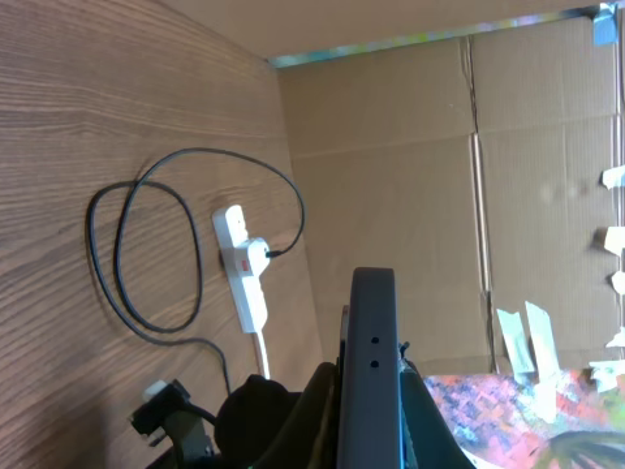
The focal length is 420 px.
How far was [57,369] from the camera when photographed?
0.364 metres

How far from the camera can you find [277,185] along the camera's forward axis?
3.026 ft

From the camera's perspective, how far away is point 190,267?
1.865ft

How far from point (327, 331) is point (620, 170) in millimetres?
783

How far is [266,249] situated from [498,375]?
2.395 ft

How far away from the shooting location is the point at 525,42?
33.64 inches

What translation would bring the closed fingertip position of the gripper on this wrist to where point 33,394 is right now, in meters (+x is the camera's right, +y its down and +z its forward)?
(-0.220, 0.088, 0.246)

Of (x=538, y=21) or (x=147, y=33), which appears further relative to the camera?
(x=538, y=21)

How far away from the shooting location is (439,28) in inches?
32.86

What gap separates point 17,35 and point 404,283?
86.1cm

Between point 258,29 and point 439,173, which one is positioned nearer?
point 258,29

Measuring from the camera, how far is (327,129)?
99.6 centimetres

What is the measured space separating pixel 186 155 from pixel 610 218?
0.892 meters

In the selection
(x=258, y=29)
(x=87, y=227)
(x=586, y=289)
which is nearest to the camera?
(x=87, y=227)

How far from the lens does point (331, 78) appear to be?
968 millimetres

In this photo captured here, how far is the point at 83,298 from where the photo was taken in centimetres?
39.7

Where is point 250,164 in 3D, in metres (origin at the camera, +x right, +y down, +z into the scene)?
(-0.112, -0.128, 0.793)

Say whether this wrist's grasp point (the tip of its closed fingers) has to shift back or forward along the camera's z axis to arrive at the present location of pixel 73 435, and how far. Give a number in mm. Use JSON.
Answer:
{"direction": "forward", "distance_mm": 275}

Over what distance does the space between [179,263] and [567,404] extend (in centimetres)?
101.9

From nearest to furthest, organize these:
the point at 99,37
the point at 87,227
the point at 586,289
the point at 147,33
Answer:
the point at 87,227
the point at 99,37
the point at 147,33
the point at 586,289

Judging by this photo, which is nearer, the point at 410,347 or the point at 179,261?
the point at 179,261

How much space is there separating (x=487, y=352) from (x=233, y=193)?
2.436ft

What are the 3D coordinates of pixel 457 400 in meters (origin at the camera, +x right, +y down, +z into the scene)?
(0.379, 0.433, 1.069)

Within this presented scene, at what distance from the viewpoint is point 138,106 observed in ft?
1.644

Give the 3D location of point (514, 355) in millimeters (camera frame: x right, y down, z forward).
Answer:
(505, 301, 1010)

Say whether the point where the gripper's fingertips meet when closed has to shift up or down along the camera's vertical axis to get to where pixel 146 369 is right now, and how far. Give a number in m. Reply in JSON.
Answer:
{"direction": "down", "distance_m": 0.110}

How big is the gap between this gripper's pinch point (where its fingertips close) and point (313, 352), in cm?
96.5
